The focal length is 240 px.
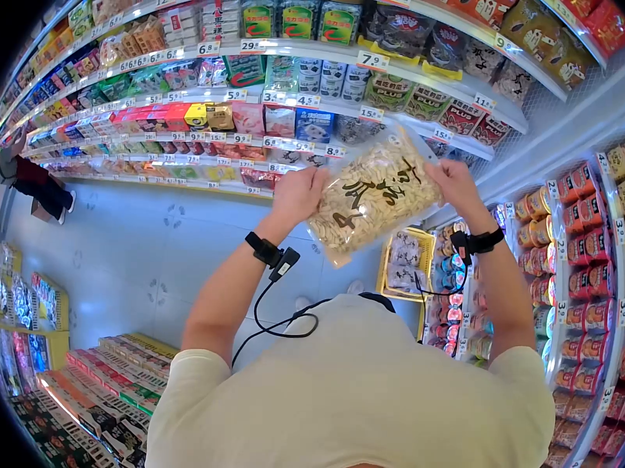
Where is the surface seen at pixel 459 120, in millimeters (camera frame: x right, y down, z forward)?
(594, -483, 778)

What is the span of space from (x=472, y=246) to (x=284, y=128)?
90.0 cm

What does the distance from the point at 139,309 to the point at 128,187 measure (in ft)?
3.536

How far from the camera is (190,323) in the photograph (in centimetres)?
32.8

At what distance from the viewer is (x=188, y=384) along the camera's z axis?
220mm

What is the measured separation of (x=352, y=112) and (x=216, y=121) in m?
0.619

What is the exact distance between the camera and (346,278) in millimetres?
1592

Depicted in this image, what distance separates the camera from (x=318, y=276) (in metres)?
1.614

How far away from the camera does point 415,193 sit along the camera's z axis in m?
0.411

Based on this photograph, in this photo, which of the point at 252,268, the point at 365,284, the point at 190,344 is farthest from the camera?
the point at 365,284

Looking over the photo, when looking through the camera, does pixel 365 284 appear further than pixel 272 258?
Yes

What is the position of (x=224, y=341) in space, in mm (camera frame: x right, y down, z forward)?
(-146, 172, 343)

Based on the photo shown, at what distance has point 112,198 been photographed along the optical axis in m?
1.682

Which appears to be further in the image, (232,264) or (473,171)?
(473,171)

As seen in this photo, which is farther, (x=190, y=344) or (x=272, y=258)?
(x=272, y=258)

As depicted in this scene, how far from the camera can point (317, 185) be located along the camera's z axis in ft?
1.463

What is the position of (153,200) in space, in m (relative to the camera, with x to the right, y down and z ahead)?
(-1.386, -0.292, 1.742)

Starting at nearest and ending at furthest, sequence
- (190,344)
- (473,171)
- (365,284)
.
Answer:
(190,344) → (473,171) → (365,284)

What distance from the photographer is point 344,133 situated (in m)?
0.997

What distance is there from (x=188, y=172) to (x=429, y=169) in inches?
62.43

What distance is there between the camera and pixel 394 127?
0.432 metres

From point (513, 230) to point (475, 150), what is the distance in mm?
452

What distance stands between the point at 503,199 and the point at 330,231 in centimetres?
112.5
